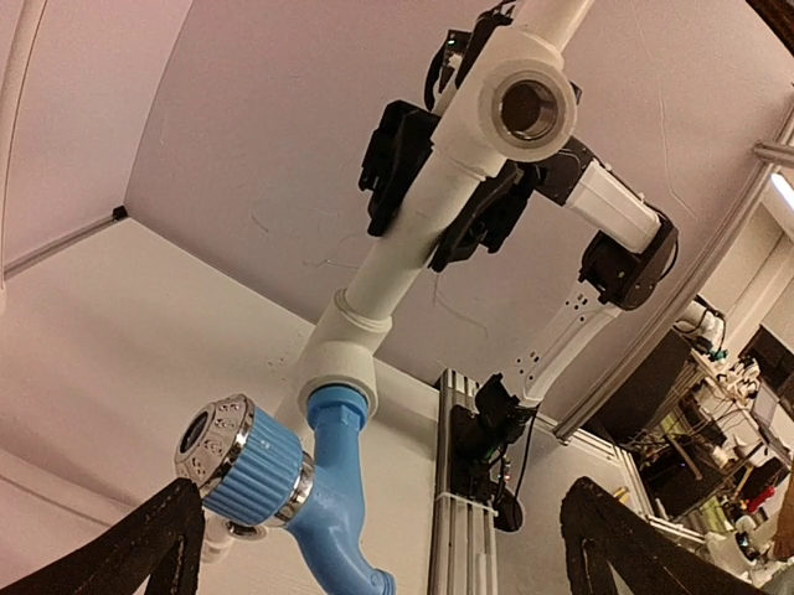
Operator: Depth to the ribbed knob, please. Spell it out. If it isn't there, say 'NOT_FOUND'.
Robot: eleven centimetres
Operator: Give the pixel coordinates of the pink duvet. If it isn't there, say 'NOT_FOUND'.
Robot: NOT_FOUND
